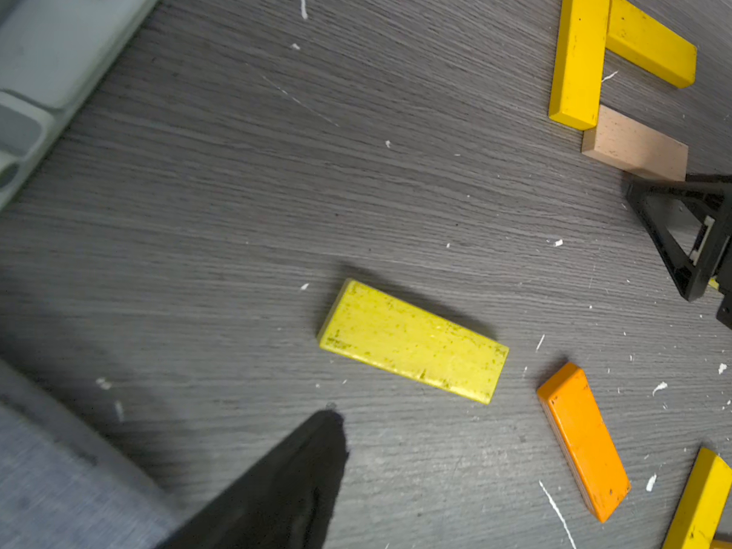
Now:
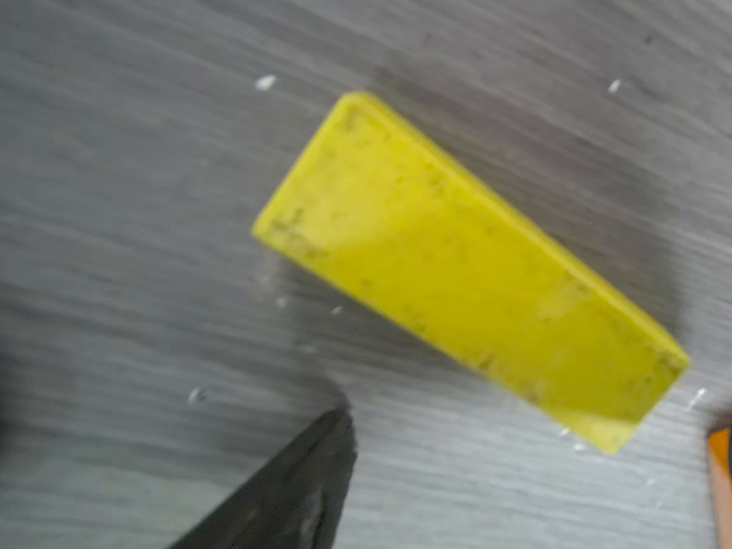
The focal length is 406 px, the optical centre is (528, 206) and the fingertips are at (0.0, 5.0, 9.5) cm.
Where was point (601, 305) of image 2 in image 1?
[464, 334]
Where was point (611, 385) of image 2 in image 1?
[478, 368]
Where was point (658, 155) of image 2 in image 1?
[473, 267]
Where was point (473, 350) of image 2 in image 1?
[416, 370]
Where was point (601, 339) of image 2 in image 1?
[468, 348]
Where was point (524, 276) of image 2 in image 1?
[431, 330]
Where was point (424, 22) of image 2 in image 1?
[367, 244]
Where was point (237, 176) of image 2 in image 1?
[293, 331]
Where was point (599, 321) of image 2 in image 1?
[466, 340]
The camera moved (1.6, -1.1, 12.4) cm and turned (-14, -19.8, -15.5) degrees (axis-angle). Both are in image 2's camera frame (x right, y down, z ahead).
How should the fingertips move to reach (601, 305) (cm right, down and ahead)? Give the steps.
Same point in image 1: (464, 334)
Lens distortion: small, but non-square pixels can throw off triangulation
Depth ≈ 8.2 cm
Right of the camera = (x − centre x) × depth ÷ focal length = (601 − 528) × 8.2 ÷ 406 = 1.5 cm
Down from the camera = (y − centre y) × depth ÷ focal length = (305 − 206) × 8.2 ÷ 406 = 2.0 cm
From the fingertips = (right, down, depth) − fingertips = (1.5, 2.0, 8.2) − (0.0, 5.0, 9.5) = (1.5, -3.0, -1.3) cm
Would the fingertips close on that exact spot? no
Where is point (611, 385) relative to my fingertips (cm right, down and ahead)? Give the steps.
Same point in image 1: (478, 368)
Lens distortion: small, but non-square pixels can throw off triangulation
Depth ≈ 8.7 cm
Right of the camera ≈ 1.8 cm
Down from the camera ≈ 3.6 cm
From the fingertips = (right, down, depth) − fingertips = (1.8, 3.6, 8.7) − (0.0, 5.0, 9.5) = (1.8, -1.4, -0.8) cm
Would the fingertips close on that exact spot? maybe
